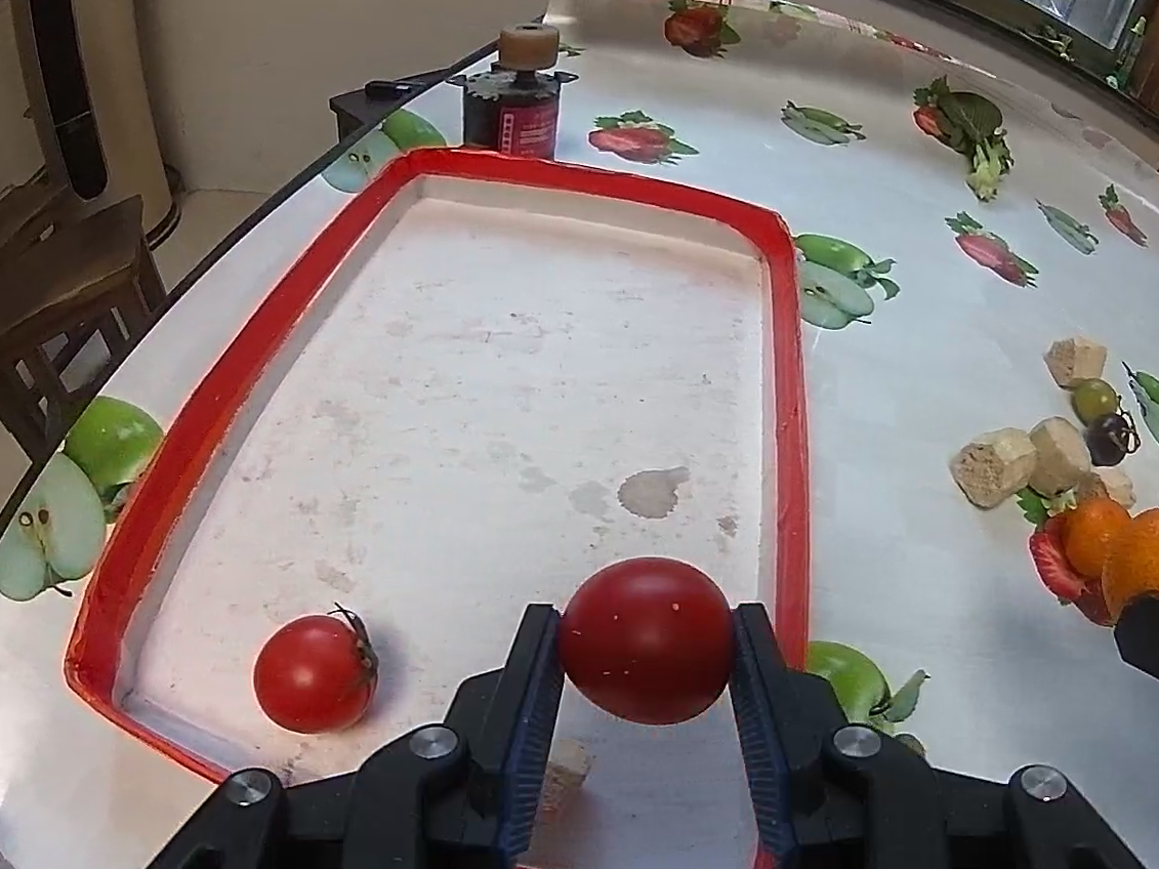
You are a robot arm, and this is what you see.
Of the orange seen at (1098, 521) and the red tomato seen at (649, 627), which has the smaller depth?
The red tomato
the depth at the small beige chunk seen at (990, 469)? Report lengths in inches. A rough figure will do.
9 in
